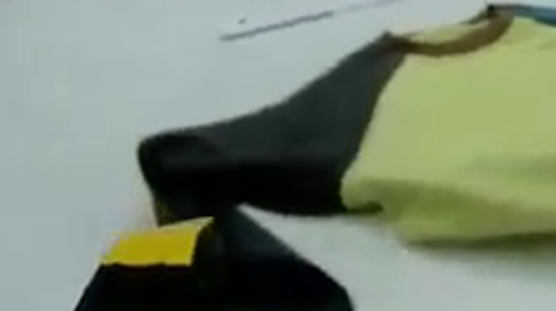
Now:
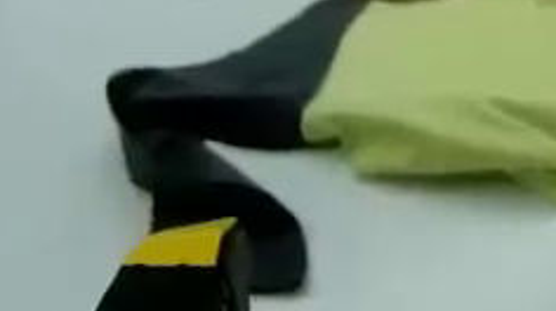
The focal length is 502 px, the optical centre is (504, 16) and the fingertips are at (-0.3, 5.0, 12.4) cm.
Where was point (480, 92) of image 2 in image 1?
[523, 151]
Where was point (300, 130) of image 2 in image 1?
[340, 196]
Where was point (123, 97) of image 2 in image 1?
[156, 164]
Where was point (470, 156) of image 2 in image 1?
[516, 218]
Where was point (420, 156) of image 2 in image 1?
[466, 219]
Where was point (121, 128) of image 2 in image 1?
[153, 193]
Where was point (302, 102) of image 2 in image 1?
[341, 166]
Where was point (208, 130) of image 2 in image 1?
[245, 197]
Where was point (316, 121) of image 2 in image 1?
[357, 186]
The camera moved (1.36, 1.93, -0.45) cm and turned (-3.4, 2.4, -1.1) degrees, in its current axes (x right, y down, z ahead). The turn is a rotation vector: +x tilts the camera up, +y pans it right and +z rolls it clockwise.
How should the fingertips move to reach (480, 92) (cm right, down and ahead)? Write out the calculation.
In image 1: (523, 151)
Lens distortion: too large to triangulate
Depth by eye ≈ 29.4 cm
Right of the camera = (x - centre x) · depth / focal length = (480 - 504) · 29.4 / 502 = -1.4 cm
Down from the camera = (y - centre y) · depth / focal length = (92 - 16) · 29.4 / 502 = 4.5 cm
Offset = (right, down, depth) - fingertips = (-1.4, 4.5, 29.4) - (-0.3, 5.0, 12.4) = (-1.1, -0.5, 17.0) cm
If I closed now, would that point be between the fingertips? no
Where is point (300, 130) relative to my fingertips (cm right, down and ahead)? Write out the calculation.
In image 1: (340, 196)
Lens distortion: too large to triangulate
Depth by eye ≈ 27.7 cm
Right of the camera ≈ -12.2 cm
Down from the camera ≈ 6.9 cm
Offset = (right, down, depth) - fingertips = (-12.2, 6.9, 27.7) - (-0.3, 5.0, 12.4) = (-11.9, 1.9, 15.3) cm
If I closed now, would that point be between the fingertips? no
